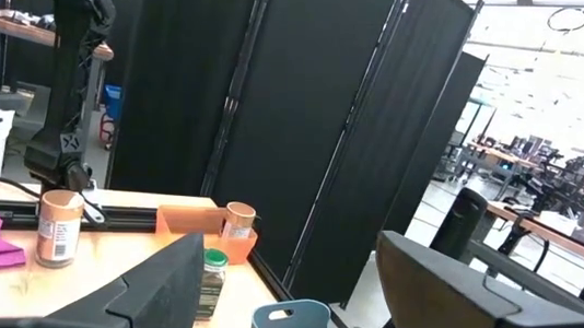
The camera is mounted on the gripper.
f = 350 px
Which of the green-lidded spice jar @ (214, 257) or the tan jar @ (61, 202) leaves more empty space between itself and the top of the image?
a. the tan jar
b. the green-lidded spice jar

b. the green-lidded spice jar

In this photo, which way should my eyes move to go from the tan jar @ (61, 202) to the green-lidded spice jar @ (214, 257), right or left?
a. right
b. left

a. right

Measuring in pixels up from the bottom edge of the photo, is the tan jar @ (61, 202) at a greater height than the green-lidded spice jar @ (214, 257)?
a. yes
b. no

a. yes

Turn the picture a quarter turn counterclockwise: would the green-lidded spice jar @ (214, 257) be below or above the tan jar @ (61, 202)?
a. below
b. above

b. above

